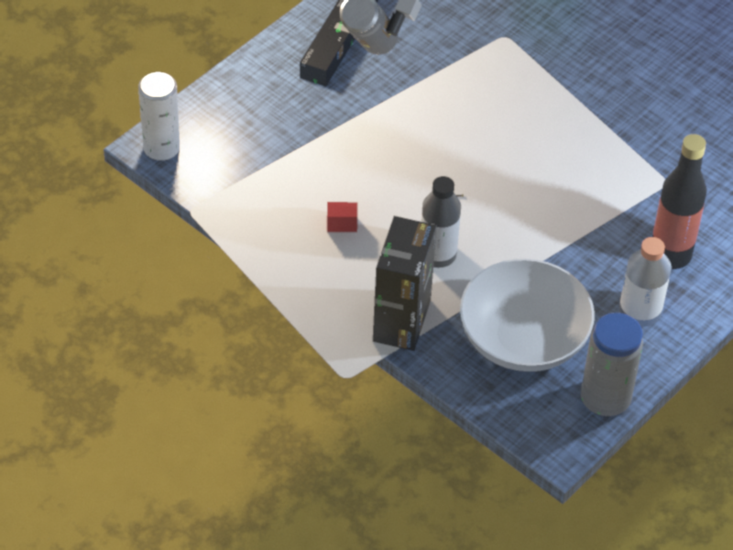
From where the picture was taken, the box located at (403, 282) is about 2.89 m away.
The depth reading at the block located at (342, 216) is 3.10 m.
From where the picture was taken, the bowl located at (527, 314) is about 3.04 m away.
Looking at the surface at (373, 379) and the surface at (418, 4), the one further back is the surface at (373, 379).
